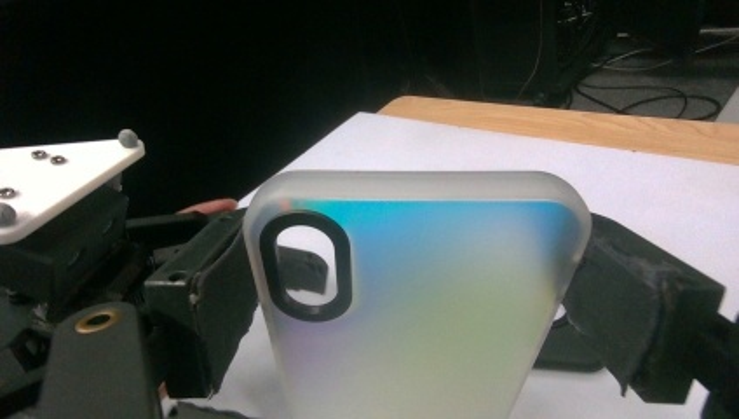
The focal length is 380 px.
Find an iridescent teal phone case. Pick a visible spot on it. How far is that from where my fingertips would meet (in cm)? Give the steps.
Where the fingertips would meet: pixel (398, 230), depth: about 11.2 cm
Iridescent teal phone case: pixel (457, 247), depth: about 7.1 cm
Forward = object depth - fingertip depth = 7.1 - 11.2 = -4.1 cm
Right of the fingertips: about 0.8 cm
Down from the fingertips: about 0.1 cm
Straight-line distance = sqrt(forward^2 + right^2 + down^2) = sqrt((-4.1)^2 + 0.8^2 + 0.1^2) = 4.2 cm
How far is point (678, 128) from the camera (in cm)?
39.3
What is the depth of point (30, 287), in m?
0.146
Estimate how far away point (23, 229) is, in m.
0.127
